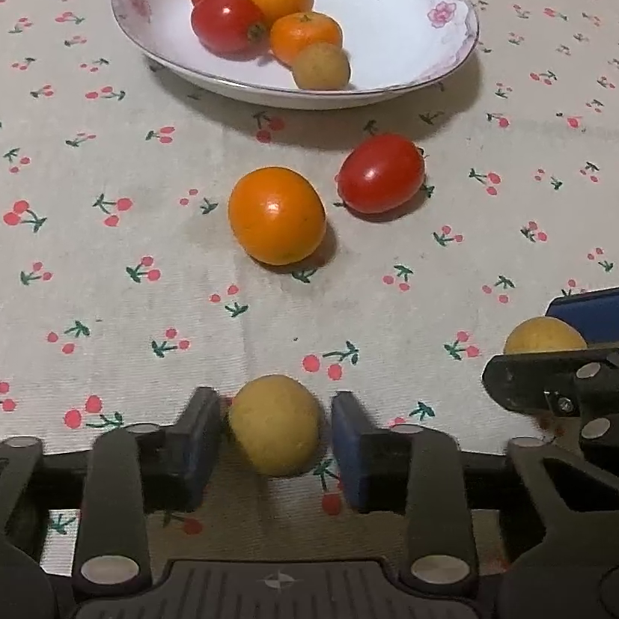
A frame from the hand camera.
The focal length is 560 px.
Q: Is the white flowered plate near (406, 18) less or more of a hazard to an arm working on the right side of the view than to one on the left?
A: more
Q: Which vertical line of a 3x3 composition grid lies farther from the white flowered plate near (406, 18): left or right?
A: left
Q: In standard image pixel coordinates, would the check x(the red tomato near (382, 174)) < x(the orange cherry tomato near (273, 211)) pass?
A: no
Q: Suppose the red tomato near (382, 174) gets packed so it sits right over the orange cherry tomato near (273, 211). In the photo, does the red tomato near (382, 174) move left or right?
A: left
